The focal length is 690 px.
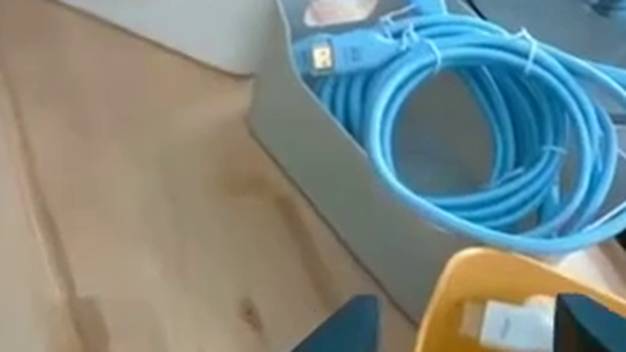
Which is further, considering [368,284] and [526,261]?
[368,284]

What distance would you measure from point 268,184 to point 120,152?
7.5 cm

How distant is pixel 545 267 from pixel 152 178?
193mm

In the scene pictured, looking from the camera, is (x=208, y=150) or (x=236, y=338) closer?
(x=236, y=338)

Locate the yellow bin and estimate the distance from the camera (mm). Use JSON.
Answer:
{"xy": [449, 321], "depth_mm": 287}

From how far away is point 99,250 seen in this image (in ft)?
1.03

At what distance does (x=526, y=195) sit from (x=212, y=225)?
160 millimetres

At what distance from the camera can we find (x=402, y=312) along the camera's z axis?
349mm

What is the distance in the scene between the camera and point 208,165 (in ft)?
1.23

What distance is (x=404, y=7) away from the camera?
1.340ft

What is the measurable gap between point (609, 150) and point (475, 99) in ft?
0.27

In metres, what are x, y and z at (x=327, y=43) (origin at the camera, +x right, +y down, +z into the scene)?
(0.009, -0.066, 0.355)

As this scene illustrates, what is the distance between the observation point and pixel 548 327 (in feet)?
0.90

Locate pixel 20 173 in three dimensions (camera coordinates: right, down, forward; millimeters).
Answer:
(-128, 0, 330)

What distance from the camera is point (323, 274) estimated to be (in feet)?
1.15

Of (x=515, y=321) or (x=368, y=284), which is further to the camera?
(x=368, y=284)

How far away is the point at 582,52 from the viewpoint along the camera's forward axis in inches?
111.74

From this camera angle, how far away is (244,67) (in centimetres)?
42.7
